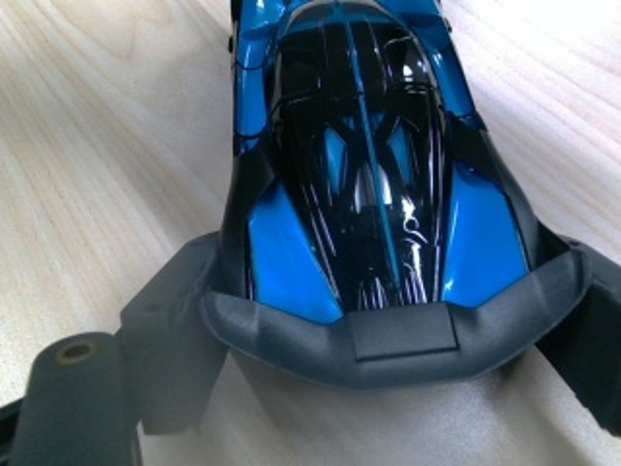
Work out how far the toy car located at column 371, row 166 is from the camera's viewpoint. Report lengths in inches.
3.4 inches.
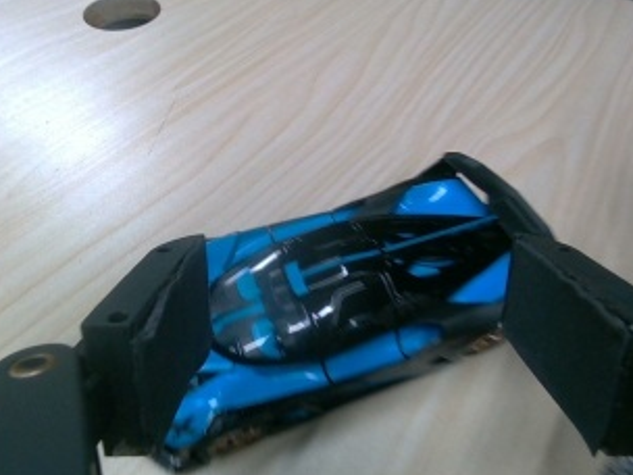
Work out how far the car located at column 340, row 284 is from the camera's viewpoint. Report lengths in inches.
5.5 inches.
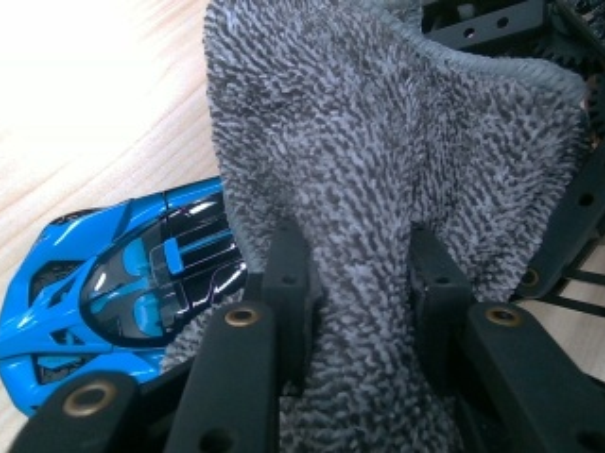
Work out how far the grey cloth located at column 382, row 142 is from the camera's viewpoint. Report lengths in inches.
3.4 inches.
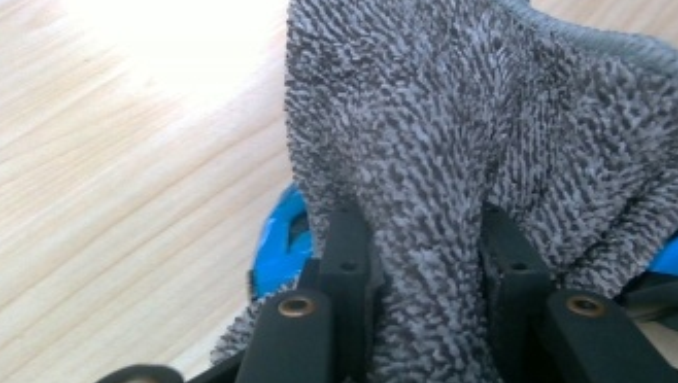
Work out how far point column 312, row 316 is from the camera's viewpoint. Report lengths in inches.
2.7 inches.
